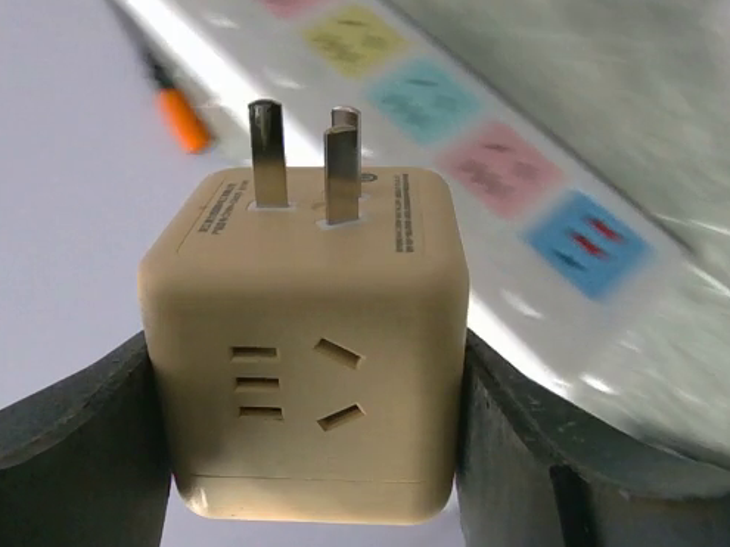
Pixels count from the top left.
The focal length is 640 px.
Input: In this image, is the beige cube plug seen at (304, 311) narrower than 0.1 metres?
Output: yes
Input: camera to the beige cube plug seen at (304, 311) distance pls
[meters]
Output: 0.104
